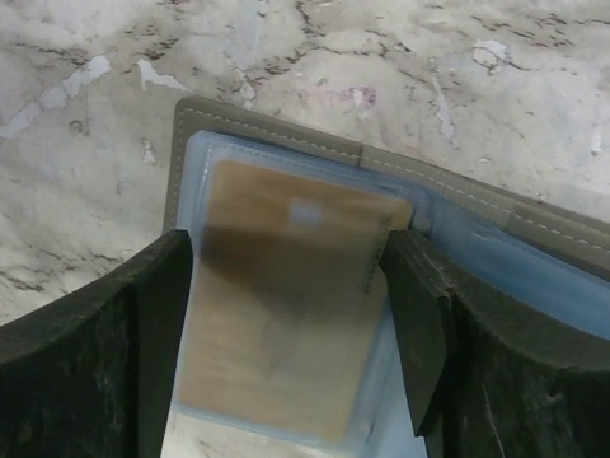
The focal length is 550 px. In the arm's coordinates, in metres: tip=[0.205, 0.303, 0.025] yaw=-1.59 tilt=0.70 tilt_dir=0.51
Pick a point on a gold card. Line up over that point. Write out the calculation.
Gold card: at (287, 295)
Going straight down, the gripper lands at: (295, 237)
Offset right in the image ≈ -0.003 m
Offset up in the image ≈ -0.018 m
Image right, in the arm's axes = (cos(yaw), sin(yaw)) = (cos(-1.59), sin(-1.59)) = (-0.019, -1.000)
Image up, in the arm's axes = (-sin(yaw), cos(yaw)) = (1.000, -0.019)
Move = offset right × image right + offset up × image up = -0.003 × (-0.019, -1.000) + (-0.018) × (1.000, -0.019) = (-0.018, 0.003) m
Goal = tip + move = (0.205, 0.303) + (-0.018, 0.003) = (0.187, 0.306) m
Length of the move = √((-0.018)² + 0.003²) = 0.018 m
Lined up before moving (within 0.02 m)? 0.018 < 0.02, so yes
